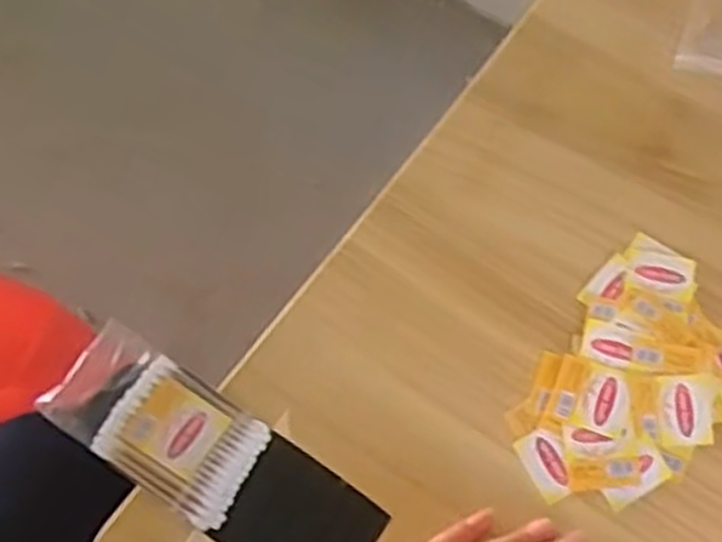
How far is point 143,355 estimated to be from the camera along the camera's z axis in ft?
1.717

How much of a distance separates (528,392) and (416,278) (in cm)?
9.3

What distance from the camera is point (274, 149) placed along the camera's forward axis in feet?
4.720

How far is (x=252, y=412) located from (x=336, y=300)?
3.07 inches

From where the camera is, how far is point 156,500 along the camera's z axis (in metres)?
0.507

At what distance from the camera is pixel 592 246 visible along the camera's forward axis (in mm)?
544

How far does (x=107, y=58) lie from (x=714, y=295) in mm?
1019

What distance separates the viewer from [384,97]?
1.403 metres

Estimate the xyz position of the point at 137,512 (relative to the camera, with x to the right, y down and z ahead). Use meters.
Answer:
(-0.116, 0.127, 0.506)

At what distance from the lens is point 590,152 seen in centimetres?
56.7

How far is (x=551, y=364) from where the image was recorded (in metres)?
0.513

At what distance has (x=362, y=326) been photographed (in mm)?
532

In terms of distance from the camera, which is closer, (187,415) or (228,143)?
(187,415)

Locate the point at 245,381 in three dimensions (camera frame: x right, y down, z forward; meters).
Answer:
(-0.062, 0.061, 0.525)

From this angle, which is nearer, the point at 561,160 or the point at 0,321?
the point at 561,160

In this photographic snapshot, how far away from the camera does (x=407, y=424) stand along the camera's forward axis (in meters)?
0.511

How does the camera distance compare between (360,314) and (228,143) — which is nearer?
(360,314)

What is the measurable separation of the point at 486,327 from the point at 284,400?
121 millimetres

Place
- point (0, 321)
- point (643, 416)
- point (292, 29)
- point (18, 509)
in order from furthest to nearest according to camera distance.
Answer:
point (292, 29) → point (0, 321) → point (18, 509) → point (643, 416)

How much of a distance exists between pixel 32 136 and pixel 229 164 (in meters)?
0.276

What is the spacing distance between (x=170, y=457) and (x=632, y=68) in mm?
364

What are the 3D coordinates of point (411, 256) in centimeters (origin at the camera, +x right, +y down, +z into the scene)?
(3.0, -0.8, 54.7)

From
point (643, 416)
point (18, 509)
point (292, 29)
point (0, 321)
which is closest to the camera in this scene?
point (643, 416)
